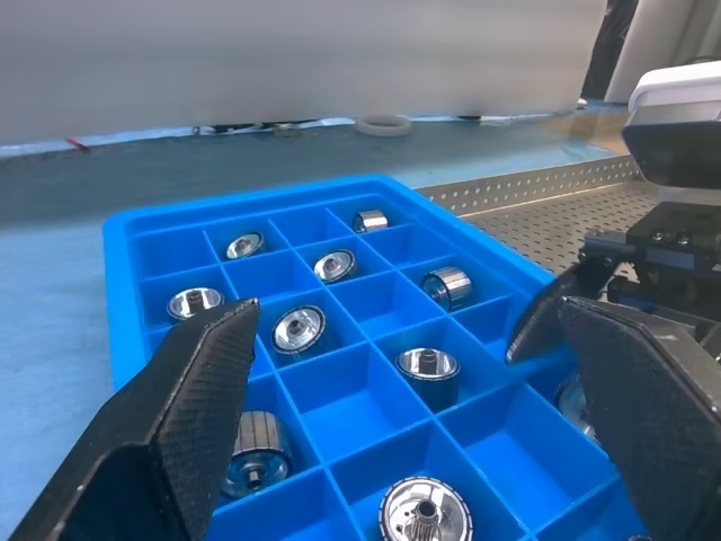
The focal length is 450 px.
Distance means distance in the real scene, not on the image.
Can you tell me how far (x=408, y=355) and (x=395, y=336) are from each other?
13 mm

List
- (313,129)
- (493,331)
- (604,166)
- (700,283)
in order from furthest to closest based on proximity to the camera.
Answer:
(313,129), (604,166), (493,331), (700,283)

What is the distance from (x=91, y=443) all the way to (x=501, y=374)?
202 millimetres

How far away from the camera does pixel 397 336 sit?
248 mm

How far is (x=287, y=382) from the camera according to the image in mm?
224

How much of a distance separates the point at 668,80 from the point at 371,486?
202 mm

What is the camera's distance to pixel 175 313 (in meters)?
0.28

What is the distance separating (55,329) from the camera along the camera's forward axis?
29.1cm

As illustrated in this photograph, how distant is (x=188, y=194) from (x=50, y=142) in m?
0.26

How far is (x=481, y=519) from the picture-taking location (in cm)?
17.3

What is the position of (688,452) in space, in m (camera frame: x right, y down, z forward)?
(0.048, 0.027, 0.063)

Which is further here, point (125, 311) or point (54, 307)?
point (54, 307)

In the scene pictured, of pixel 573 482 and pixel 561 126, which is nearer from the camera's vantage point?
pixel 573 482

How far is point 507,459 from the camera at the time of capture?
0.21 m

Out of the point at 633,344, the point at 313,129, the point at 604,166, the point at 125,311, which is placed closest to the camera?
the point at 633,344

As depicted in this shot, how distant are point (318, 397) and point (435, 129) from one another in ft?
2.14

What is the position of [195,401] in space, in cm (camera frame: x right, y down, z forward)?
(-2.6, 2.1, 7.0)

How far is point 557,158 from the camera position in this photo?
0.67 m

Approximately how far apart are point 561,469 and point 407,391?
7.8 cm

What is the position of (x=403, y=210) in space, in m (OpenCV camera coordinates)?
(0.037, -0.051, 0.374)

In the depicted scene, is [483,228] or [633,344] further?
[483,228]

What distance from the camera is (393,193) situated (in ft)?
1.26

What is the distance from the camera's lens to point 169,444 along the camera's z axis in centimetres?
6.3
